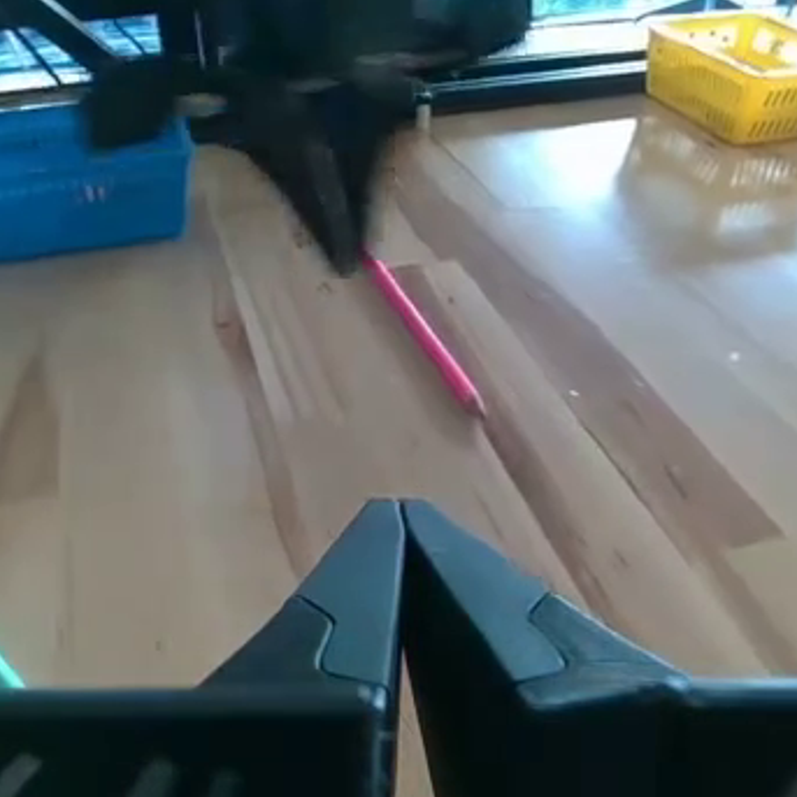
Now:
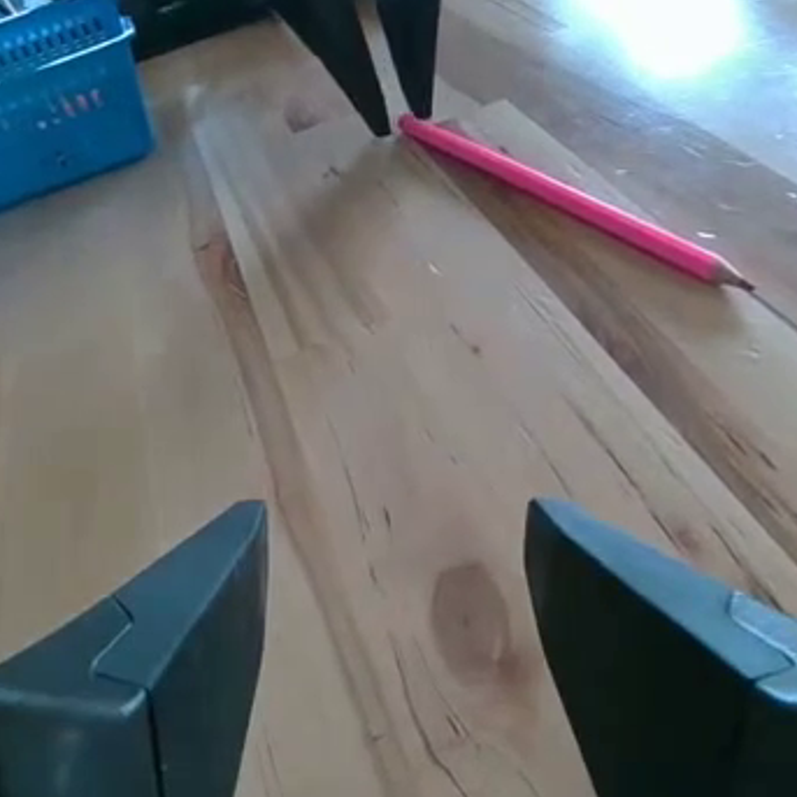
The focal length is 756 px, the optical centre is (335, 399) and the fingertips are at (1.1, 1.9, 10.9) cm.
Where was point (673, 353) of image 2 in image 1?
[540, 467]
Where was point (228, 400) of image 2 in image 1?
[240, 444]
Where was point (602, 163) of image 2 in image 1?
[517, 327]
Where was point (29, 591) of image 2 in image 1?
[98, 557]
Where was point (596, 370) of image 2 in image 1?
[491, 470]
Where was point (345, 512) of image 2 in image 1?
[320, 533]
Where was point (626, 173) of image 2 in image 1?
[531, 338]
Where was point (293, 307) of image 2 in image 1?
[291, 386]
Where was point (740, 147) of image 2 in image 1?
[607, 335]
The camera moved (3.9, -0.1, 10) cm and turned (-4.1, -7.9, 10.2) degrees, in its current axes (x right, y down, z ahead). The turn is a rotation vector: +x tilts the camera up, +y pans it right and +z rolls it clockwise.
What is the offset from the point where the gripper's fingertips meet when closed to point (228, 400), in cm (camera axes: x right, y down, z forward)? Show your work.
In image 1: (240, 444)
Lens distortion: small
Corrected for the turn = (240, 444) rotated by (4.1, 7.9, -10.2) degrees = (349, 397)
Disparity in x = 349 - 228 = 121 px
Pixels from centre = 349 - 335 = 14 px
Depth = (focal length * move right - pixels from centre * move ahead) / disparity = (756 * 3.9 - 14 * 10) / 121 = (2948.4 - 140) / 121 = 2808.4 / 121 = 23.2 cm
Right of the camera = (x - centre x) * depth / focal length = (228 - 335) * 23.2 / 756 = -3.3 cm
Down from the camera = (y - centre y) * depth / focal length = (400 - 399) * 23.2 / 756 = 0.0 cm
Offset = (right, down, depth) - fingertips = (-3.3, 0.0, 23.2) - (1.1, 1.9, 10.9) = (-4.4, -1.9, 12.3) cm
Would closing now pinch that exact spot? no
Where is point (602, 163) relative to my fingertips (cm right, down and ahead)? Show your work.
In image 1: (517, 327)
Lens distortion: small
Corrected for the turn = (517, 327) rotated by (4.1, 7.9, -10.2) degrees = (612, 225)
Disparity in y = 225 - 163 = 62 px
Pixels from centre = 225 - 399 = -174 px
Depth = (focal length * move down - pixels from centre * move ahead) / disparity = (756 * (-0.1) - (-174) * 10) / 62 = (-75.6 - (-1740)) / 62 = 1664.4 / 62 = 26.8 cm
Right of the camera = (x - centre x) * depth / focal length = (602 - 335) * 26.8 / 756 = 9.5 cm
Down from the camera = (y - centre y) * depth / focal length = (163 - 399) * 26.8 / 756 = -8.4 cm
Offset = (right, down, depth) - fingertips = (9.5, -8.4, 26.8) - (1.1, 1.9, 10.9) = (8.4, -10.3, 15.9) cm
Would closing now pinch that exact spot? no
